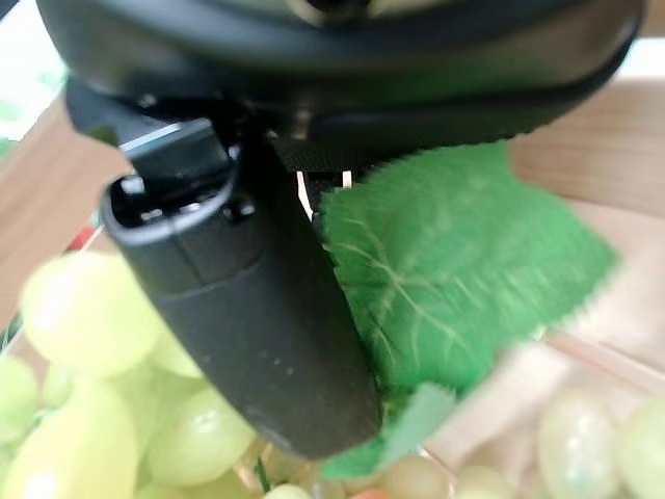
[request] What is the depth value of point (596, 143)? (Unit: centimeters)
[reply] ~9.3 cm
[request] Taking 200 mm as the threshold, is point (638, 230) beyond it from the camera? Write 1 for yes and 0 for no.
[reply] 0
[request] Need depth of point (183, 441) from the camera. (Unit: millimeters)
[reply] ~84 mm
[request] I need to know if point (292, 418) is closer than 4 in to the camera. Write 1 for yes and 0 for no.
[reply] 1
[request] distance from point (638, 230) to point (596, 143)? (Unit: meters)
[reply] ~0.030 m
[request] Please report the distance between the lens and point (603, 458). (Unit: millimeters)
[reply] ~69 mm
